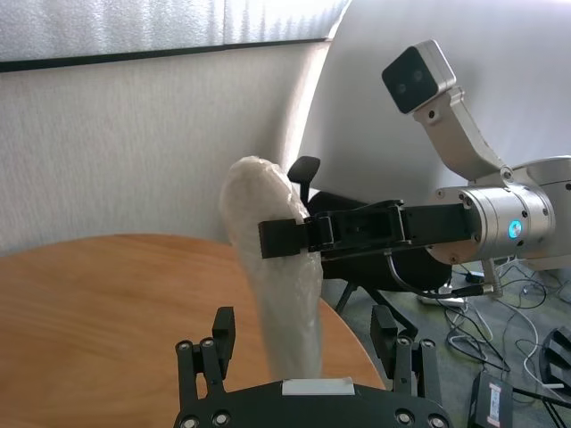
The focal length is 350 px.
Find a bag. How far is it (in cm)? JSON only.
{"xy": [260, 193], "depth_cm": 18.7}
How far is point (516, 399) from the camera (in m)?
1.219
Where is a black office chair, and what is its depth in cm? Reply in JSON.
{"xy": [307, 170], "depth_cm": 123.9}
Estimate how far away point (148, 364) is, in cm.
37.3
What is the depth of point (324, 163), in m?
1.387
